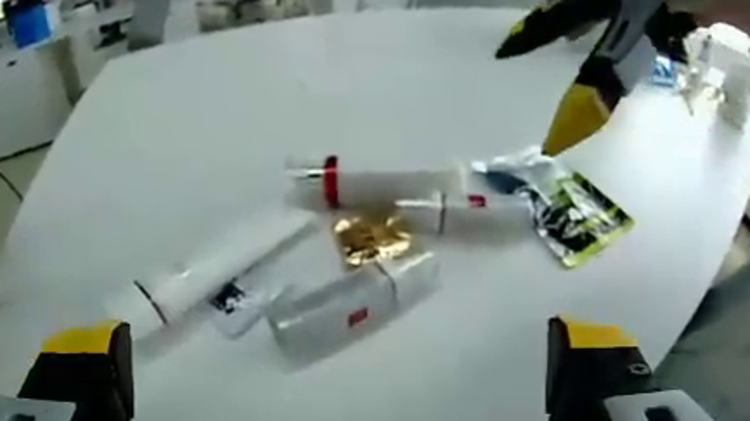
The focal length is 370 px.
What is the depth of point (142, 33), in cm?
177.4
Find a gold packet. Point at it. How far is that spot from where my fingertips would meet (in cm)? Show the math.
Where the fingertips would meet: at (319, 309), depth: about 12.4 cm
Gold packet: at (369, 236), depth: about 30.0 cm
Forward = object depth - fingertip depth = 30.0 - 12.4 = 17.6 cm
Right of the fingertips: about 3.9 cm
Down from the fingertips: about 0.6 cm
Straight-line distance = sqrt(forward^2 + right^2 + down^2) = sqrt(17.6^2 + 3.9^2 + 0.6^2) = 18.0 cm
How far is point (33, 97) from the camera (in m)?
1.882
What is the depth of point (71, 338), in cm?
7.7
